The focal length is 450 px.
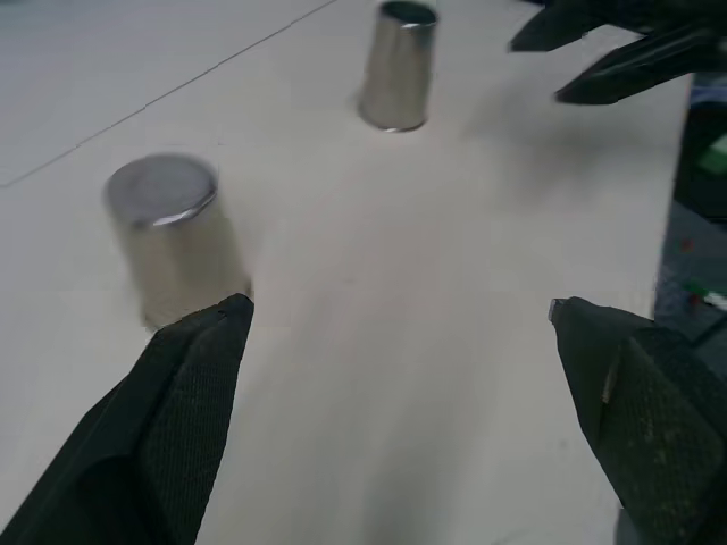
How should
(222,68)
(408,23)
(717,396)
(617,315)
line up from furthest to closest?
(222,68) > (408,23) > (617,315) > (717,396)

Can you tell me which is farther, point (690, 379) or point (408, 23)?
point (408, 23)

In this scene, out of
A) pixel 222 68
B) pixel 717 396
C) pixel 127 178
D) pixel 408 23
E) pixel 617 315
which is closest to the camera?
pixel 717 396

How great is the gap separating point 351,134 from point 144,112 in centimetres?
16.5

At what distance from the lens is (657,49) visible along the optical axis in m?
0.210

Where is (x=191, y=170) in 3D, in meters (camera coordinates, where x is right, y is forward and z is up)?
(-0.080, 0.207, 0.048)

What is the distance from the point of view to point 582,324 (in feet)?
0.289

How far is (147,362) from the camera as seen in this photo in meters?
0.069

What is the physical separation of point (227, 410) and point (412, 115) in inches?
12.95

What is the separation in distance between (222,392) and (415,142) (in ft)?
1.026

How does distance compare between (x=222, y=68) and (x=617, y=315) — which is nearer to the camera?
(x=617, y=315)

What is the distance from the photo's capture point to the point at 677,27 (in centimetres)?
21.7

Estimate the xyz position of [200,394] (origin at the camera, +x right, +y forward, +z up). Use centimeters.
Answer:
(-2.7, 7.3, -2.0)

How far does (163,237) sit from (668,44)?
0.821 feet

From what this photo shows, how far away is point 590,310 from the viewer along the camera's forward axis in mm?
88

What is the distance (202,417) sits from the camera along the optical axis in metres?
0.074

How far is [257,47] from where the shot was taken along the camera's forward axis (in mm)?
440

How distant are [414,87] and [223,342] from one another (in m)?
0.316

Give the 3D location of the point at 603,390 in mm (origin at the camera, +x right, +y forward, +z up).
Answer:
(43, 79, -21)

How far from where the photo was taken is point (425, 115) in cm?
38.3

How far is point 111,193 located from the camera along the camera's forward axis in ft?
0.623

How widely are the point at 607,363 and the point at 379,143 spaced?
0.997 feet
